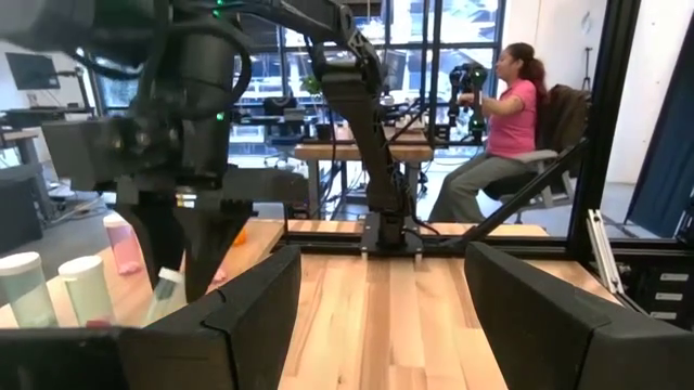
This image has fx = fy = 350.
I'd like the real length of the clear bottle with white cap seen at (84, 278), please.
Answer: 4.9 cm or so.
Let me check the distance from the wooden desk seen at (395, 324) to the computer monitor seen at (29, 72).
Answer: Around 423.7 cm, point to point.
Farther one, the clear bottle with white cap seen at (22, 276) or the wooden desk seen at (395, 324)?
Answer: Looks like the wooden desk.
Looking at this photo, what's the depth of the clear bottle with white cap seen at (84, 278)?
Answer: I'd estimate 25.3 cm.
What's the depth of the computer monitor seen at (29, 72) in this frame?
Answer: 318.4 cm, roughly.
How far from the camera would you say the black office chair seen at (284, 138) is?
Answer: 421.7 cm.
